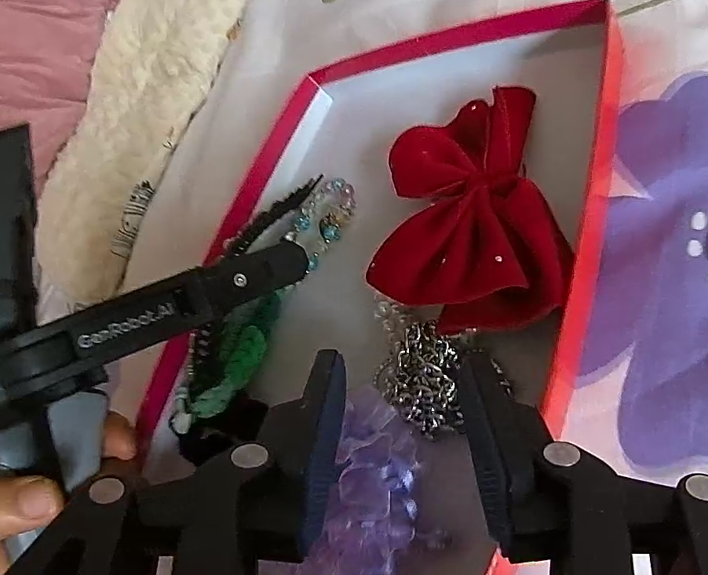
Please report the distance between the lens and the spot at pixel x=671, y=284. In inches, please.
5 in.
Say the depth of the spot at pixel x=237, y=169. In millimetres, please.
361 mm.
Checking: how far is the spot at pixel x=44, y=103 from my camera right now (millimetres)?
510 mm.
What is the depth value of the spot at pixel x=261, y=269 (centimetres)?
20 cm.
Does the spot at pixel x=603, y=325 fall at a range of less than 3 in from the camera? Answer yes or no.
No.
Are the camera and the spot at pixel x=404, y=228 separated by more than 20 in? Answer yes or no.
No.
